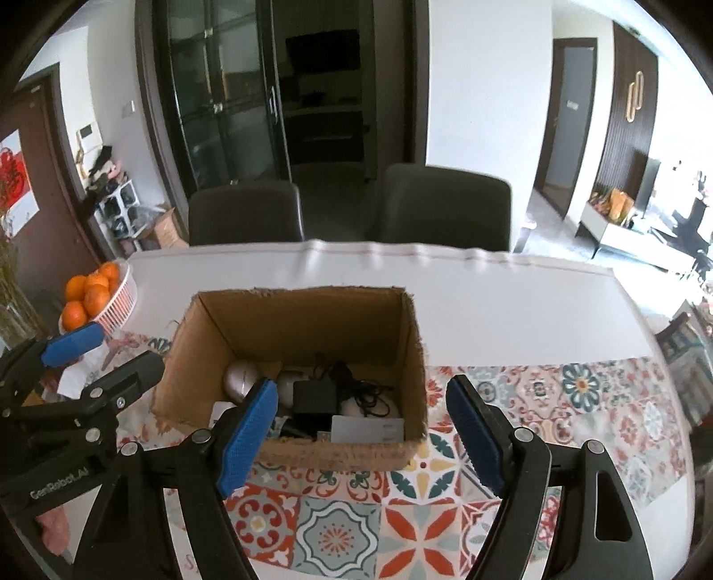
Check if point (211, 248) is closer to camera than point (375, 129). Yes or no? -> Yes
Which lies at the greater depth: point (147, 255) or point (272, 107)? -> point (272, 107)
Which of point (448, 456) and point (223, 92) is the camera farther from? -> I'd go with point (223, 92).
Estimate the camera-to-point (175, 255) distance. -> It's 0.607 m away.
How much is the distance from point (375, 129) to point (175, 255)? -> My estimate is 1.214 m.
